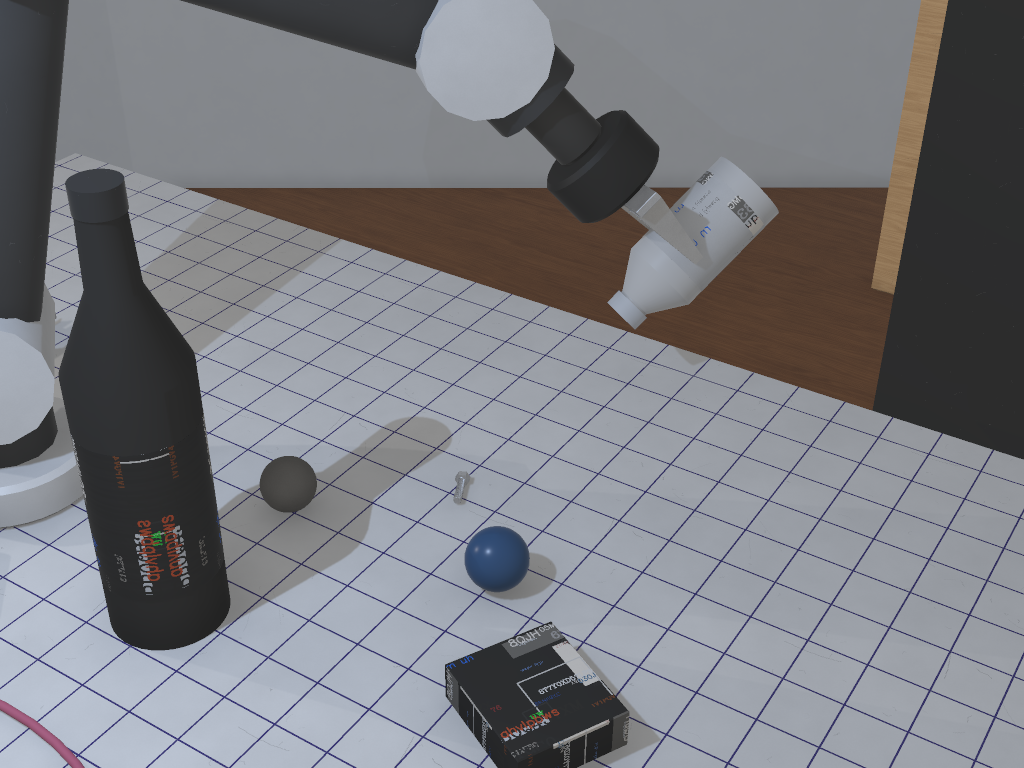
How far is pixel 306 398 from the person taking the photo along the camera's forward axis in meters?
1.081

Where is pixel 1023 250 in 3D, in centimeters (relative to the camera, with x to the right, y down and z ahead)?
(77.0, -20.1, 205.0)

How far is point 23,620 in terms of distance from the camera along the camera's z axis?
0.868 m

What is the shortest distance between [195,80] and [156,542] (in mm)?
2365

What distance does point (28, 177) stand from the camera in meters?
0.846

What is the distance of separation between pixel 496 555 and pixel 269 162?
7.792ft

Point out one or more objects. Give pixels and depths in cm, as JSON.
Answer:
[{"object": "ball", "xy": [288, 484], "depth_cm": 93.6}, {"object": "bottle", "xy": [713, 231], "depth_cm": 101.0}]

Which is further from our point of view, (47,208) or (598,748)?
(47,208)

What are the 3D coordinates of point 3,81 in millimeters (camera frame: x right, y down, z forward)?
(-300, -179, 804)

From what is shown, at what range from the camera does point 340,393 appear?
3.566 ft

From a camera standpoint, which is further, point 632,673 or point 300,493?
point 300,493

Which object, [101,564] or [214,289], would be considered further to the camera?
[214,289]

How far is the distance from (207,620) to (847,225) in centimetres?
238.5

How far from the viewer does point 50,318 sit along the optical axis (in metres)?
0.951

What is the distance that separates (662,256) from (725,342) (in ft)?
5.227

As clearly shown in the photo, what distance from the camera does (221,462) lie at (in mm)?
1009

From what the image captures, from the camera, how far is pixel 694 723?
0.800 meters

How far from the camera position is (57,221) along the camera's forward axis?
1.336 metres
